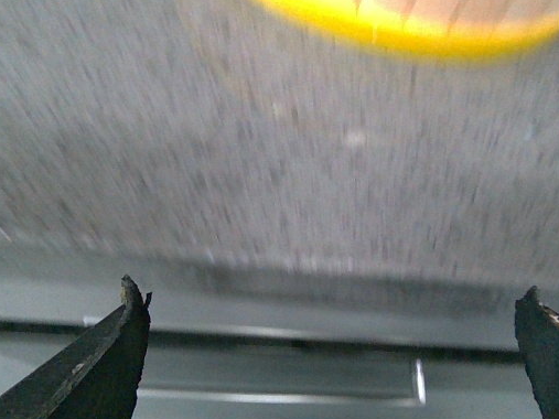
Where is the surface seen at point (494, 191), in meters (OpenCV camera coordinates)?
(0.076, -0.006, 0.154)

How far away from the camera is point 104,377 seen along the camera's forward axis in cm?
7.9

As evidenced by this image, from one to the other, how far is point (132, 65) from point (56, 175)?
49 mm

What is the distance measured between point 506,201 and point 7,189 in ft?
0.538

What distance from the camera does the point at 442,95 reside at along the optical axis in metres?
0.169

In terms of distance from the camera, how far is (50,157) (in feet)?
0.461

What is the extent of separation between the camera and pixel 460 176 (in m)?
0.155

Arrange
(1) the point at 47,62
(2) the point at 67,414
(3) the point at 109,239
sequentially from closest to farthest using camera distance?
(2) the point at 67,414 < (3) the point at 109,239 < (1) the point at 47,62

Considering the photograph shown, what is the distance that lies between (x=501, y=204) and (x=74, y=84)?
154mm

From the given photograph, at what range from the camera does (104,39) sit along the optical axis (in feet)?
0.537

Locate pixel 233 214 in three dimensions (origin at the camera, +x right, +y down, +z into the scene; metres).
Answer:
(-0.014, 0.002, 0.139)

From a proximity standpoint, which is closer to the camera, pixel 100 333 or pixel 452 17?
pixel 100 333

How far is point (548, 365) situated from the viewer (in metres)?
0.085

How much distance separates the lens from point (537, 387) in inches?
3.51

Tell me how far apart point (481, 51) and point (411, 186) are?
2.81 inches

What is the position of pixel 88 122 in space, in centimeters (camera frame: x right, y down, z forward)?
(-6.3, -2.9, 14.7)

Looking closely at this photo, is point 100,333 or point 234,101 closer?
point 100,333

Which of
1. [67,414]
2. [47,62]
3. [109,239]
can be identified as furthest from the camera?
[47,62]

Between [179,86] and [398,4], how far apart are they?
0.086 meters

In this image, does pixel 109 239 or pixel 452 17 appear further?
pixel 452 17

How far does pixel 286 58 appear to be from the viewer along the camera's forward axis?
169 millimetres

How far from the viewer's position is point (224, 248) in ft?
0.442

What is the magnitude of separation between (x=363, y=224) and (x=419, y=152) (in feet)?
0.121
